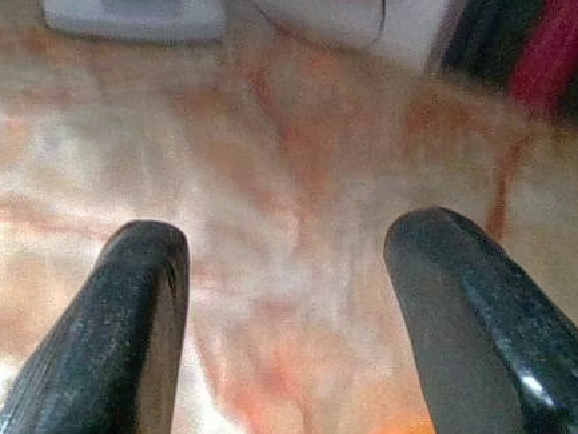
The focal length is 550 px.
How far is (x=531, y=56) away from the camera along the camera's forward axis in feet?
2.52

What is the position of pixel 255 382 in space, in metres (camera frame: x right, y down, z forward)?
(-0.021, 0.102, 0.337)

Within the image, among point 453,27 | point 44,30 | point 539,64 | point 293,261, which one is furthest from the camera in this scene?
point 453,27

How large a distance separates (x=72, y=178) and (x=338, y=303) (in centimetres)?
23.6

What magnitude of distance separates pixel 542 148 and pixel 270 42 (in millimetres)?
371

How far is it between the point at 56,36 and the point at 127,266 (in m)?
0.63

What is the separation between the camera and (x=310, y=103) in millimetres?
621

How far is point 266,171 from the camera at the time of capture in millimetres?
501

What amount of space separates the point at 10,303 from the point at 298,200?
0.799 feet

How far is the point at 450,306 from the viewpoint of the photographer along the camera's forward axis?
0.261ft

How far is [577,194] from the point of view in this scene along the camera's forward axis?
0.61 m

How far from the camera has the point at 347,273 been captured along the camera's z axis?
426mm

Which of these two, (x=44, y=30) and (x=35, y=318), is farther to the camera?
(x=44, y=30)

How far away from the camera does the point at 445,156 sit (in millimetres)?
600

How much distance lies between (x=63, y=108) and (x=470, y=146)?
0.44 m

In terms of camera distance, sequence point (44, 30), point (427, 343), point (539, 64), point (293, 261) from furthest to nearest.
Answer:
1. point (539, 64)
2. point (44, 30)
3. point (293, 261)
4. point (427, 343)

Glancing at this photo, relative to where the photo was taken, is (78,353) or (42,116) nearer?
(78,353)

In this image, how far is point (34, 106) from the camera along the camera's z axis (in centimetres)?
50.0

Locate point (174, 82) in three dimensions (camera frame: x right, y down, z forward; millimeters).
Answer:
(-127, -149, 594)

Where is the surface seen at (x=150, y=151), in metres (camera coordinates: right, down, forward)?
(-0.126, -0.059, 0.486)

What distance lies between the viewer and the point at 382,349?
380mm

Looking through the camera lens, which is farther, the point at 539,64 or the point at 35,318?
the point at 539,64

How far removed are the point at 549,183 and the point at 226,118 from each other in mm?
357
